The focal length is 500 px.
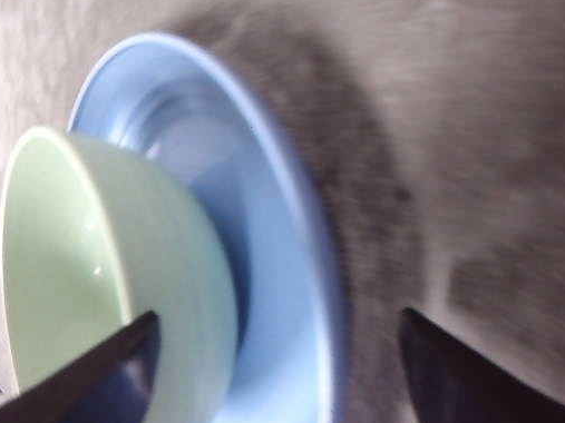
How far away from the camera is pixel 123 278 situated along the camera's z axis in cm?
13.3

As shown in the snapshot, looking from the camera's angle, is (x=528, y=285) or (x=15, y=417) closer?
(x=15, y=417)

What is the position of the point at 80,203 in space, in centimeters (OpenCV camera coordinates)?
(-8.8, -0.4, 22.0)

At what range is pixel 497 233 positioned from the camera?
0.394ft

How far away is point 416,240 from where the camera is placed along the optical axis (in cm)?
13.7

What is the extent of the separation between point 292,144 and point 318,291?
0.053 metres

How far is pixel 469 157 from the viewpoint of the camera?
12.3cm

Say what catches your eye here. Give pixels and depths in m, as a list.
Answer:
- bowl (103, 274): 0.240 m

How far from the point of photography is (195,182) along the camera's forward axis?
0.215m

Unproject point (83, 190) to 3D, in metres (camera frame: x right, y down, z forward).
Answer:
(-0.085, -0.009, 0.215)

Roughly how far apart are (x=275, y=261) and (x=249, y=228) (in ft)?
0.059

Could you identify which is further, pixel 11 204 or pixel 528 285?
pixel 11 204

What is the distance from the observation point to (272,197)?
0.582 ft

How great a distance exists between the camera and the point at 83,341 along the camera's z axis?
0.239m

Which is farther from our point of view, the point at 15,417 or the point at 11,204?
the point at 11,204

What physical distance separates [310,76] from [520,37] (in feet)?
0.216

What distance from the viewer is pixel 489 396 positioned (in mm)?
82

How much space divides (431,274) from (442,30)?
62 millimetres
